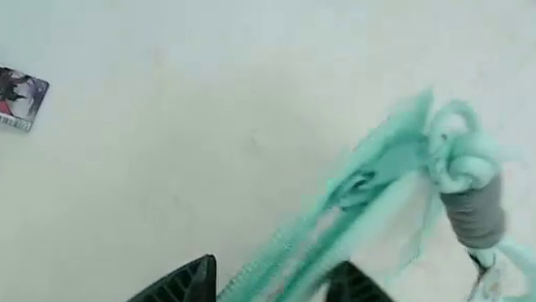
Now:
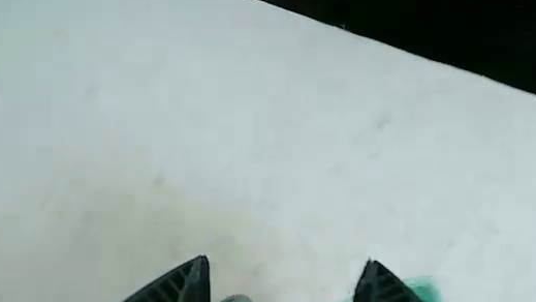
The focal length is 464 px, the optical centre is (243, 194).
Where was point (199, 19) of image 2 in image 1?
out of view
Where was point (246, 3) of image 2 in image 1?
out of view
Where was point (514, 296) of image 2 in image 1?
out of view
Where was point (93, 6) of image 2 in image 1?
out of view
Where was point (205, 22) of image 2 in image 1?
out of view
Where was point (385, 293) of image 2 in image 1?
on the gripper
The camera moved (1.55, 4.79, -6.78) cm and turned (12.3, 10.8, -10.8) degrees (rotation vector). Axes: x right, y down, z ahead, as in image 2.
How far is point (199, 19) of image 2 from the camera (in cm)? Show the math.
In image 1: out of view, so can't triangulate
Depth ~ 49.1 cm
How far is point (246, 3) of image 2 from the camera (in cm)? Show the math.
In image 1: out of view, so can't triangulate
Depth ~ 49.6 cm
